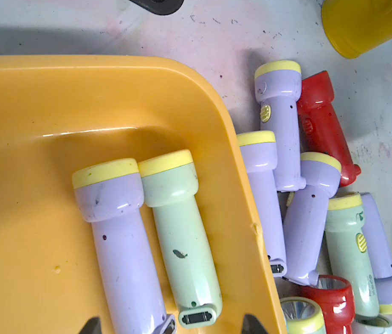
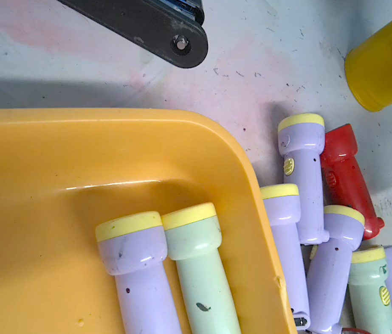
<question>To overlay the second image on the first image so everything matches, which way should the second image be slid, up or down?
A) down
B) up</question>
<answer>B</answer>
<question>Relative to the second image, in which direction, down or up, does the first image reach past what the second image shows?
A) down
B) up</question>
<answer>A</answer>
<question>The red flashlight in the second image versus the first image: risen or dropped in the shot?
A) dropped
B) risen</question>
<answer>A</answer>
